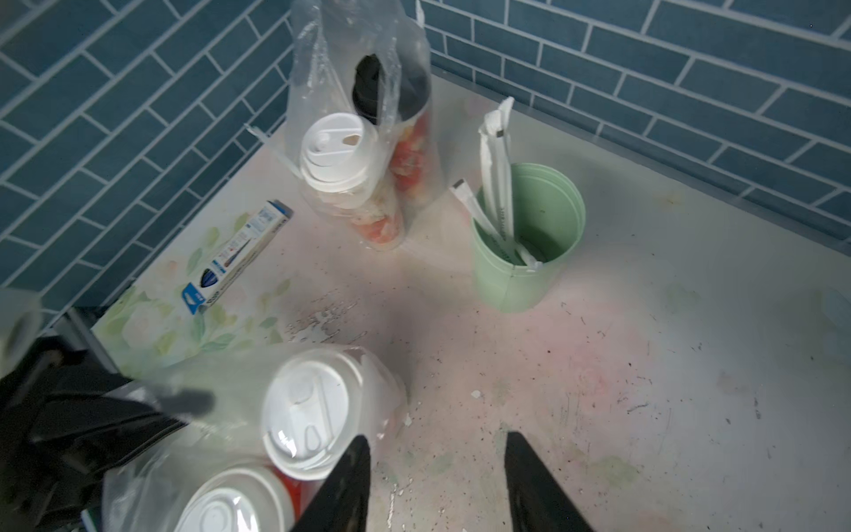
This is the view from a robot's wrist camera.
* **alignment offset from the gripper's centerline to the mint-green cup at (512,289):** right by 9 centimeters / down by 7 centimeters
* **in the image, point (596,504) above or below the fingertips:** below
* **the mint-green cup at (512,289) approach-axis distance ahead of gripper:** 22 centimeters
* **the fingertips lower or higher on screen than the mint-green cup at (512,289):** lower
